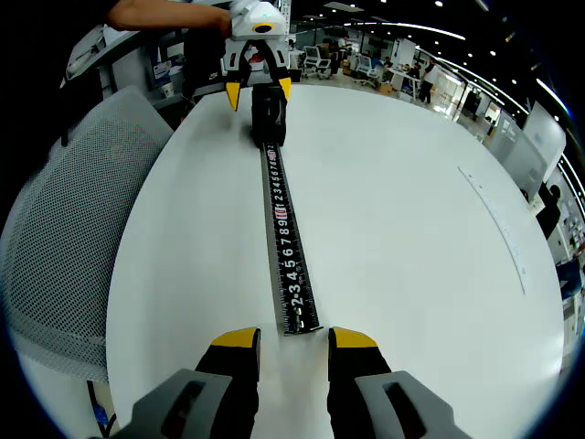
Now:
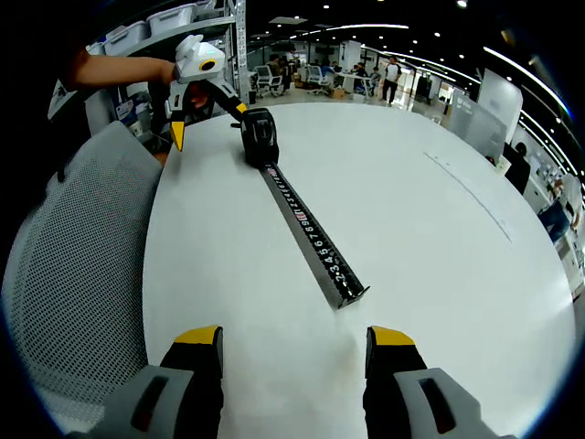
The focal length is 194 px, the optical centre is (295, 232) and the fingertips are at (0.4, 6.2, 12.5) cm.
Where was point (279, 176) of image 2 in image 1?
[277, 160]
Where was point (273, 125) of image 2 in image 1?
[283, 104]
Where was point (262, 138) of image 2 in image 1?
[268, 116]
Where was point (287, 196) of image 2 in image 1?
[276, 185]
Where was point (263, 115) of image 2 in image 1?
[274, 91]
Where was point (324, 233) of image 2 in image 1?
[299, 241]
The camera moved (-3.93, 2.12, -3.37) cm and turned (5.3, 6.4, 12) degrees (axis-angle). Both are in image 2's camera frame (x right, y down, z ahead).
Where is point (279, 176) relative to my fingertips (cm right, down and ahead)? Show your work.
In image 1: (277, 160)
Lens distortion: small
Without the rotation = (277, 160) rotated by (-5.3, -6.4, -12) degrees = (243, 186)
Shift in x = 243 - 279 = -36 px
Pixels from centre = 243 - 295 = -52 px
Depth = (focal length · move right - pixels from centre · move ahead) / shift = (194 · (-3.93) - (-52) · (-3.37)) / (-36) = (-762.42 - 175.24) / (-36) = -937.66 / (-36) = 26.0 cm
Right of the camera ≈ -2.2 cm
Down from the camera ≈ -7.8 cm
From the fingertips = (right, down, depth) - fingertips = (-2.2, -7.8, 26.0) - (0.4, 6.2, 12.5) = (-2.6, -14.0, 13.5) cm
Between the fingers? no
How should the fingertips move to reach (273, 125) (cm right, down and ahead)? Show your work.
In image 1: (283, 104)
Lens distortion: too large to triangulate
Estimated depth ≈ 25.2 cm
Right of the camera ≈ -3.1 cm
Down from the camera ≈ -15.6 cm
From the fingertips = (right, down, depth) - fingertips = (-3.1, -15.6, 25.2) - (0.4, 6.2, 12.5) = (-3.5, -21.8, 12.7) cm
Between the fingers? no
